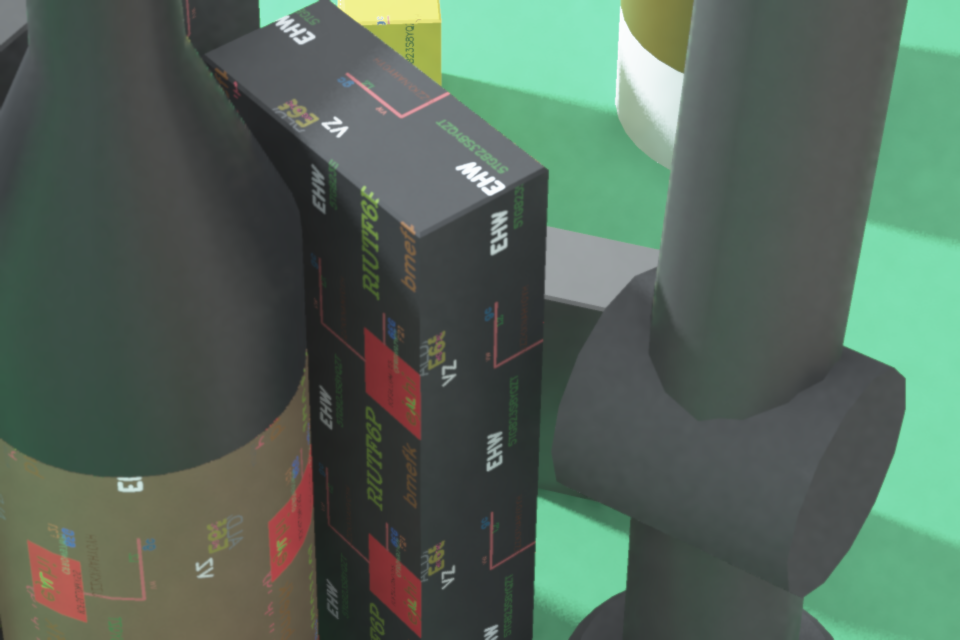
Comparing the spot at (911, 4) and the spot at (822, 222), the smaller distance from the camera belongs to the spot at (822, 222).
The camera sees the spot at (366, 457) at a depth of 71.5 centimeters.
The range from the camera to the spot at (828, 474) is 66.3 centimeters.
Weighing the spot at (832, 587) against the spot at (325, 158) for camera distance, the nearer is the spot at (325, 158).
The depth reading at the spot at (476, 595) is 74.2 centimeters.
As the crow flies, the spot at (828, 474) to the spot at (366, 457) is 11.7 centimeters.
